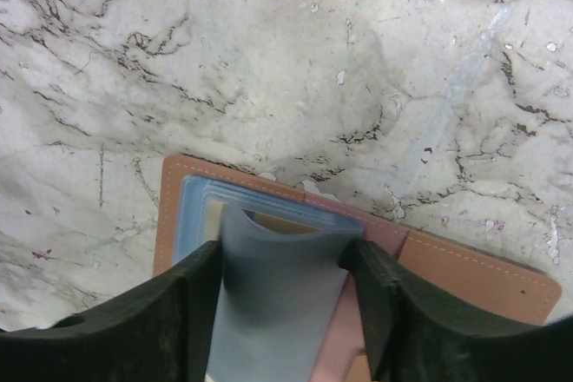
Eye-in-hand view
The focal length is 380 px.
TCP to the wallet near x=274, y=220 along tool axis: 12mm
